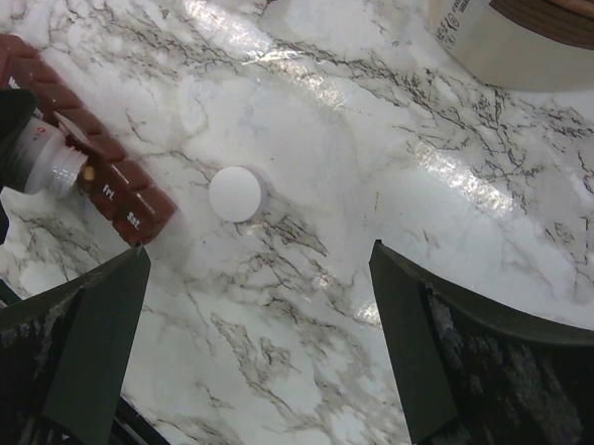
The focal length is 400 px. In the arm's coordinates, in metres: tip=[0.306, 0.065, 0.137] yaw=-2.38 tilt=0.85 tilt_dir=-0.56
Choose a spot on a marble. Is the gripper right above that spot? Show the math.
Marble: pixel (302, 71)
Going straight down, the gripper lands at: (315, 224)
Gap right in the picture ~ -0.008 m
Gap up in the picture ~ 0.102 m
Picture right, in the arm's axes = (cos(yaw), sin(yaw)) = (cos(-2.38), sin(-2.38)) = (-0.724, -0.690)
Picture up, in the arm's axes = (-sin(yaw), cos(yaw)) = (0.690, -0.724)
Move = gap right * picture right + gap up * picture up = -0.008 * (-0.724, -0.690) + 0.102 * (0.690, -0.724) = (0.076, -0.068) m
Target = tip + move = (0.306, 0.065) + (0.076, -0.068) = (0.382, -0.003) m
Length of the move = sqrt(0.076**2 + (-0.068)**2) = 0.102 m
Lined up (within 0.02 m)? 0.102 >= 0.02, so no
